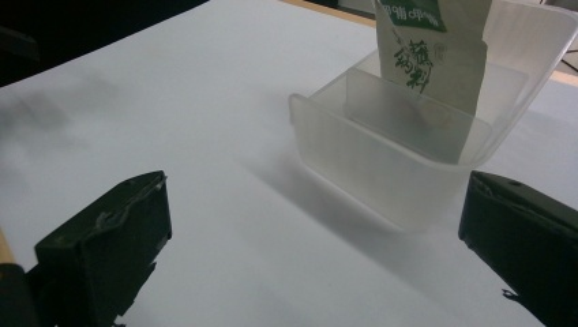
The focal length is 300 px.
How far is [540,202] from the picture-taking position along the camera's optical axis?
0.222ft

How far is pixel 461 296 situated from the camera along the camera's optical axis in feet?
0.645

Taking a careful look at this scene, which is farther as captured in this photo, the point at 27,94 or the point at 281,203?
the point at 27,94

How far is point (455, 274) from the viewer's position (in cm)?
20.6

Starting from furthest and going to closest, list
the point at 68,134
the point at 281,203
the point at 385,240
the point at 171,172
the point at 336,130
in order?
the point at 68,134 → the point at 171,172 → the point at 281,203 → the point at 385,240 → the point at 336,130

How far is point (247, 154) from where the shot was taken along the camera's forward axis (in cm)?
29.8

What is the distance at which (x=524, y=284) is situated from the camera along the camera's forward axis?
0.227 ft

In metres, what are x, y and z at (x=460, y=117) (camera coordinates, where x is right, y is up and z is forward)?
(0.131, 0.035, 0.225)

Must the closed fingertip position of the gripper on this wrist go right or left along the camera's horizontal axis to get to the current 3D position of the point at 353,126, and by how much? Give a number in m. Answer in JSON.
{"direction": "right", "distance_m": 0.031}

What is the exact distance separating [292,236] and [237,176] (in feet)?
0.268

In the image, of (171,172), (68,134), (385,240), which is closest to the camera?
(385,240)

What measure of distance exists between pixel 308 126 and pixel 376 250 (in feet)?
0.349

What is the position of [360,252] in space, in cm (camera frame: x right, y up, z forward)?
(5.4, -6.7, 22.2)

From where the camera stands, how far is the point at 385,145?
17.1 cm

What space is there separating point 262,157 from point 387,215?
0.129 m

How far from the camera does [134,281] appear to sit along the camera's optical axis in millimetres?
69

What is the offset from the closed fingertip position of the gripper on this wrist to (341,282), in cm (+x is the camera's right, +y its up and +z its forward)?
(2.9, -7.8, 9.7)

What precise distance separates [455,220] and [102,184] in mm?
319

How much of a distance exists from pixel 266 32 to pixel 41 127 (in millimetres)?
330

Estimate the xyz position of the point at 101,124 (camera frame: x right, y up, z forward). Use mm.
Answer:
(-222, 46, 349)

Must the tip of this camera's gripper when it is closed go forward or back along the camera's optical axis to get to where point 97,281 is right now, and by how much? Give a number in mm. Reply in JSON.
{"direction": "back", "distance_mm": 55}

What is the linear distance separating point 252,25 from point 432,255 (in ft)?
1.417

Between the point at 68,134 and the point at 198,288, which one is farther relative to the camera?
the point at 68,134

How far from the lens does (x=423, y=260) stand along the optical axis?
21.4 cm

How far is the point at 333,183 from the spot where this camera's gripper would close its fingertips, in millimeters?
152

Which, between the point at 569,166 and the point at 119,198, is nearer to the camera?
the point at 119,198

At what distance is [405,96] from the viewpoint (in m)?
0.248
